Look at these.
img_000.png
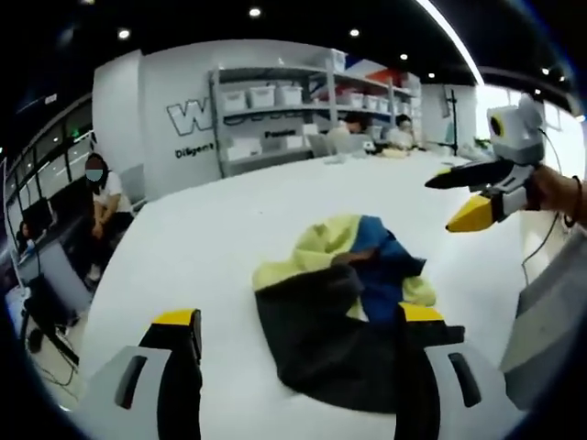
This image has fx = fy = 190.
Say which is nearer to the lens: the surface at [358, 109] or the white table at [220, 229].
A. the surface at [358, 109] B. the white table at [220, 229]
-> B. the white table at [220, 229]
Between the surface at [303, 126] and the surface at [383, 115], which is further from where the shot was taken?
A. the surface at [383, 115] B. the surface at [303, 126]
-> A. the surface at [383, 115]
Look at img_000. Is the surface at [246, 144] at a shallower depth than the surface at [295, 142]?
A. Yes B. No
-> A. Yes
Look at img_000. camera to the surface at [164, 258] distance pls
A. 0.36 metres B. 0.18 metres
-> A. 0.36 metres
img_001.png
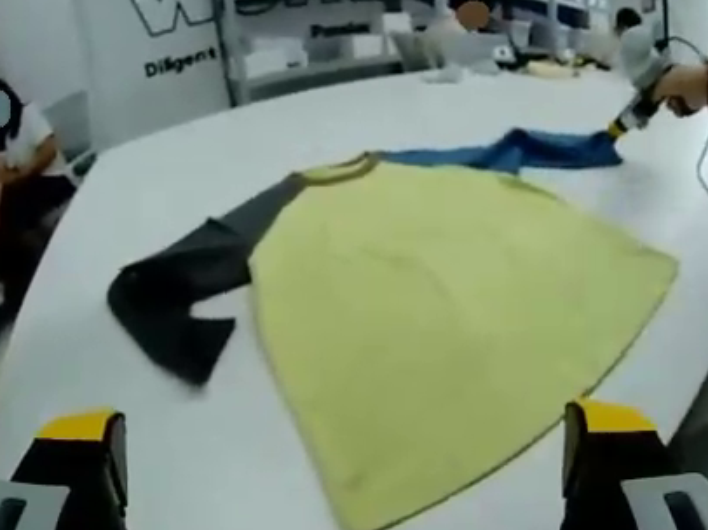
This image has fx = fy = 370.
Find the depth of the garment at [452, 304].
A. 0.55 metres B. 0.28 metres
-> B. 0.28 metres
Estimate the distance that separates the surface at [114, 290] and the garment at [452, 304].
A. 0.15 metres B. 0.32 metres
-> B. 0.32 metres
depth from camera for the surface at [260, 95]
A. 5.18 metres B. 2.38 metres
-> B. 2.38 metres
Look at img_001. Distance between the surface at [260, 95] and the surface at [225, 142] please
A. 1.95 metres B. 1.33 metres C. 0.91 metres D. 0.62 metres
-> A. 1.95 metres
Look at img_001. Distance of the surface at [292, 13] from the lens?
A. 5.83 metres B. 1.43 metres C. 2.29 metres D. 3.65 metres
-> C. 2.29 metres
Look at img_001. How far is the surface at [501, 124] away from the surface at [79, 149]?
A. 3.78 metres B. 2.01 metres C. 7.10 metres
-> B. 2.01 metres
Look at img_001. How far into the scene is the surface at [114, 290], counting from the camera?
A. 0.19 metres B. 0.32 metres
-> B. 0.32 metres
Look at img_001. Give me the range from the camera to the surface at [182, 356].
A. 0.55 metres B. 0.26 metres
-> B. 0.26 metres
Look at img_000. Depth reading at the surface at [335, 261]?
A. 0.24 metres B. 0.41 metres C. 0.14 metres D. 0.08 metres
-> A. 0.24 metres
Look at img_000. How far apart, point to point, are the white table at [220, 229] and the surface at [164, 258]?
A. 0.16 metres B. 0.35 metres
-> A. 0.16 metres
